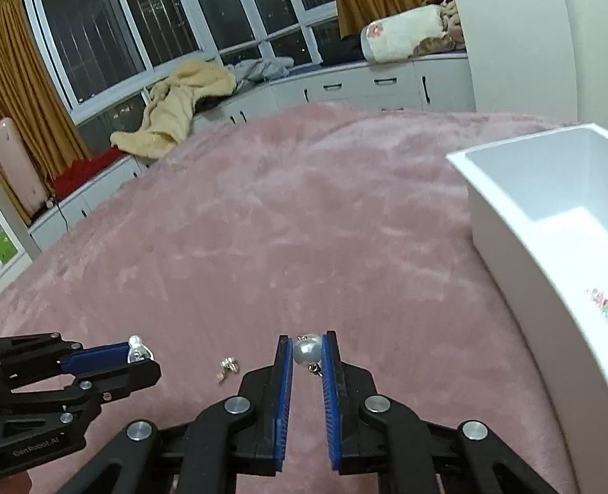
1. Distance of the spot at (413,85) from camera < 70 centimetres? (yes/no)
No
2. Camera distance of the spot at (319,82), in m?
It's 1.700 metres away.
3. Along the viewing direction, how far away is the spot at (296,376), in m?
About 0.234 metres from the camera.
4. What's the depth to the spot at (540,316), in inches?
Depth: 5.8 inches.
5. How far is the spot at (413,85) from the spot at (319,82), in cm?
It comes to 60.0 centimetres.
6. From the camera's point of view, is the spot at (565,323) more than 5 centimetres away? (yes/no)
Yes
